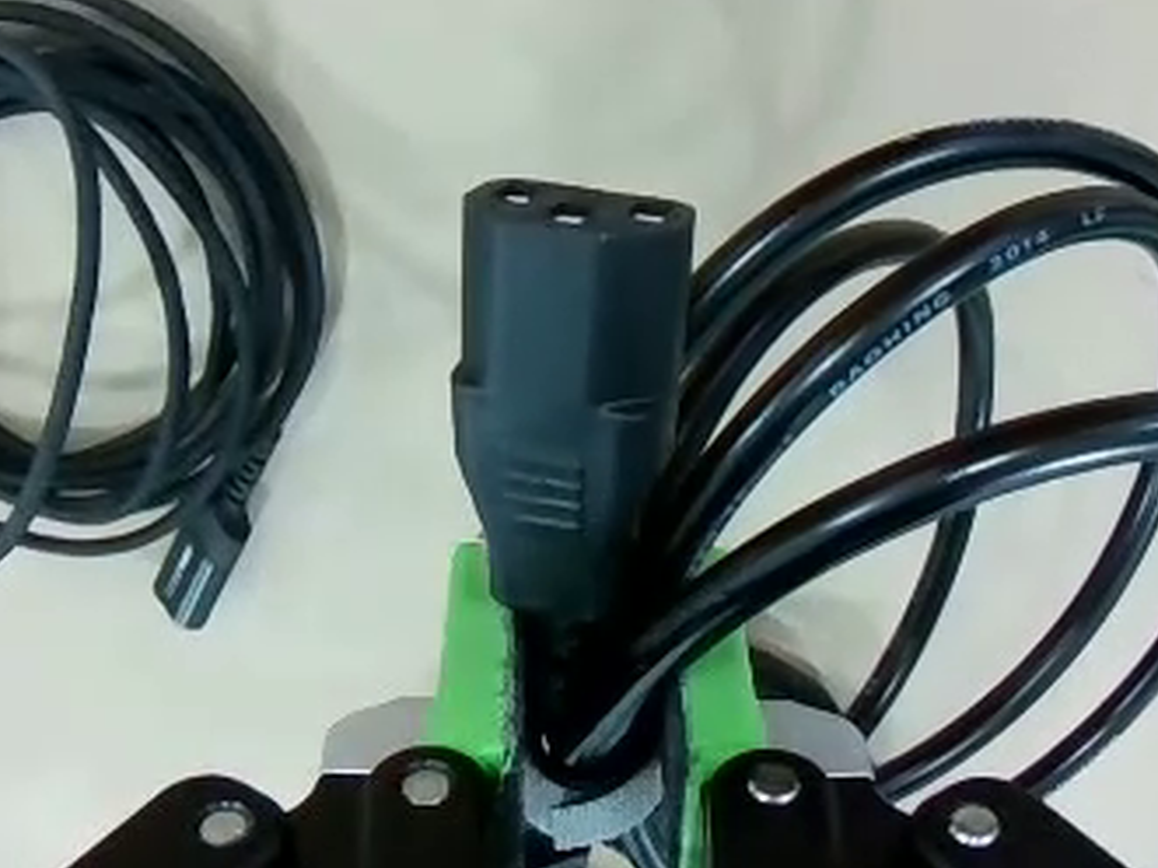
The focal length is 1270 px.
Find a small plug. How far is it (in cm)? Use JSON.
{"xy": [204, 565], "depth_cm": 29.1}
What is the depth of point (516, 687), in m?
0.12
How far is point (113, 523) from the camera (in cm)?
28.7
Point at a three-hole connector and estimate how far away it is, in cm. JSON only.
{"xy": [554, 365], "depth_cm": 11.9}
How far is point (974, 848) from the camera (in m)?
0.10
